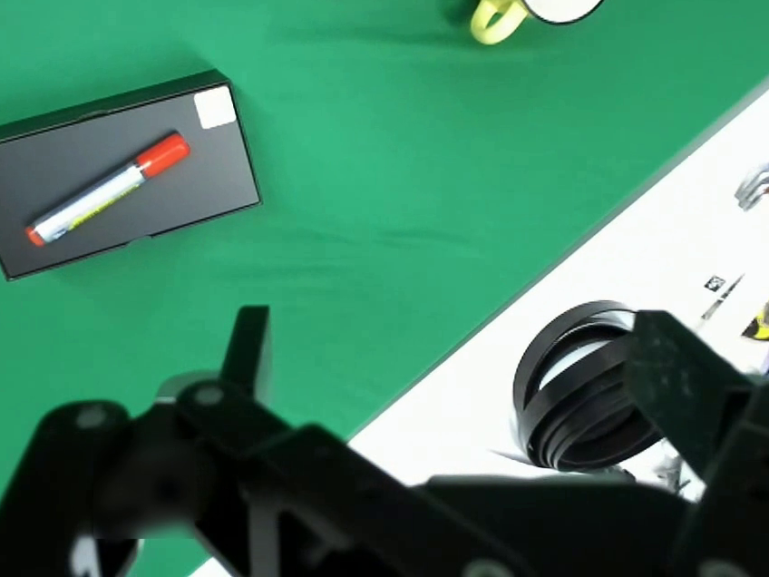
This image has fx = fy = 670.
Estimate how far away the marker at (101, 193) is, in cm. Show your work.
True size ~ 13.1 cm
Edges: (29, 240), (185, 141)
Size in the image = sqrt((185 - 29)**2 + (240 - 141)**2) = 185 px
Depth = focal length * true size / size in the image = 670 * 13.1 / 185 = 47.4 cm
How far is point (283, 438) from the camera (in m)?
0.10
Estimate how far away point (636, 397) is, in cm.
15.7
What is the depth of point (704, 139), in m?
0.74
